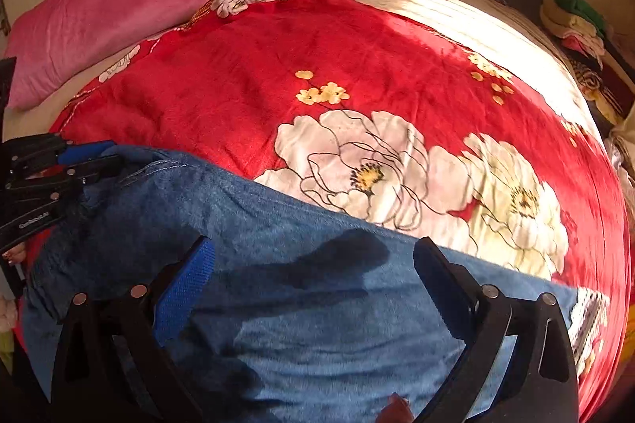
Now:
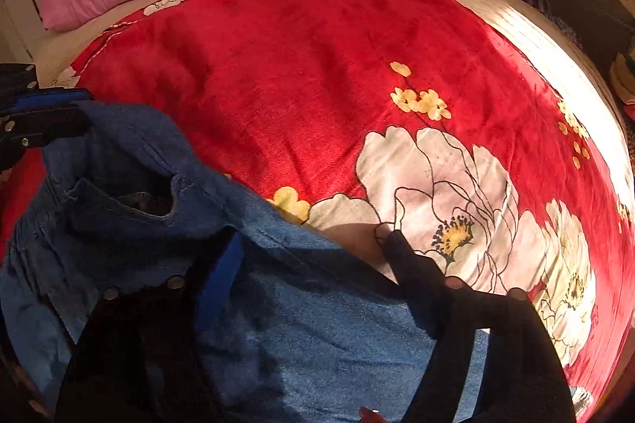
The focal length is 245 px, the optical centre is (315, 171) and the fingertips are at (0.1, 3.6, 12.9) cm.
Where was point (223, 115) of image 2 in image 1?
[178, 141]
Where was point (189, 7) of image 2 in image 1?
[135, 69]
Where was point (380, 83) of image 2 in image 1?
[287, 89]
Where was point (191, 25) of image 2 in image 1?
[141, 82]
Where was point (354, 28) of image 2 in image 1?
[266, 53]
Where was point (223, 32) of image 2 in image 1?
[167, 83]
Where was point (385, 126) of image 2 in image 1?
[293, 117]
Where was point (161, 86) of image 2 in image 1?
[130, 134]
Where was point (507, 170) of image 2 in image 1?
[410, 122]
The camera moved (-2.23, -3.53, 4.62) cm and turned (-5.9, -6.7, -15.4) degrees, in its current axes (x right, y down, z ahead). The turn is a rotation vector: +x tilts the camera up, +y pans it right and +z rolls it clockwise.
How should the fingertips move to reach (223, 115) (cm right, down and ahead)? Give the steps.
In image 1: (178, 141)
Lens distortion: too large to triangulate
Depth by eye ≈ 13.6 cm
Right of the camera ≈ -5.4 cm
Down from the camera ≈ -3.4 cm
From the fingertips = (right, down, depth) − fingertips = (-5.4, -3.4, 13.6) − (0.1, 3.6, 12.9) = (-5.5, -7.0, 0.7) cm
Between the fingers? no
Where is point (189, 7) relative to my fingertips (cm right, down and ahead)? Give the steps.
In image 1: (135, 69)
Lens distortion: too large to triangulate
Depth by eye ≈ 18.8 cm
Right of the camera ≈ -13.2 cm
Down from the camera ≈ -17.3 cm
From the fingertips = (right, down, depth) − fingertips = (-13.2, -17.3, 18.8) − (0.1, 3.6, 12.9) = (-13.3, -20.9, 5.9) cm
Between the fingers? no
